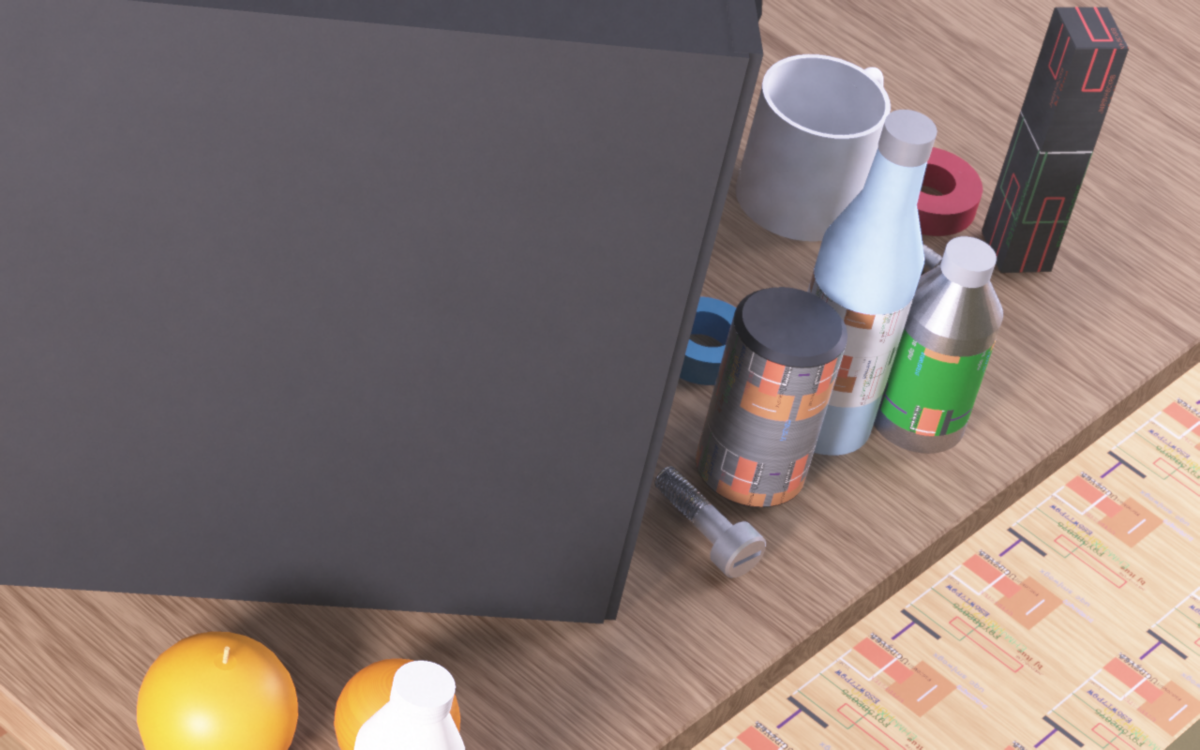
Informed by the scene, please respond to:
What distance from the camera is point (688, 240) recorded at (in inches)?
72.32

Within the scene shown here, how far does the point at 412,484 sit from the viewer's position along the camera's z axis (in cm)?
194.4

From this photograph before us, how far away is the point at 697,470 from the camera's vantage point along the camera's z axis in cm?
212.9

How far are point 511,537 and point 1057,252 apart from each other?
1.660 feet

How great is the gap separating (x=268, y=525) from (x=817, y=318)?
1.117 feet

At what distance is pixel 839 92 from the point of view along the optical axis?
2319 mm

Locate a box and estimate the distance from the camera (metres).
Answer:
[1054,138], 2.240 metres

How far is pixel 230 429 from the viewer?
6.254 ft

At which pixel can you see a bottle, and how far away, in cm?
(942, 352), 212.5 cm

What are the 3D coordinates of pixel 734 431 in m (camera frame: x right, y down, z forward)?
(0.077, 0.033, 2.084)

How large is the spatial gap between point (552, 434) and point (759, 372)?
0.562 feet

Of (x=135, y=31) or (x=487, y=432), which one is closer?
(x=135, y=31)

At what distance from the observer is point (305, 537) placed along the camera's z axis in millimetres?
1967

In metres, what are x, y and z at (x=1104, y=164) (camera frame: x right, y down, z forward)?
(0.336, -0.140, 2.417)

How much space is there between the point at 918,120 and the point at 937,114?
15.45 inches

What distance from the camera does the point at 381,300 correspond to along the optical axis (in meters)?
1.850

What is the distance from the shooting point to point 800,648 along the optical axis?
2056 millimetres

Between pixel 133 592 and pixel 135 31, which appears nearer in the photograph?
pixel 135 31

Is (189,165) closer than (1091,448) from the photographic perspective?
Yes
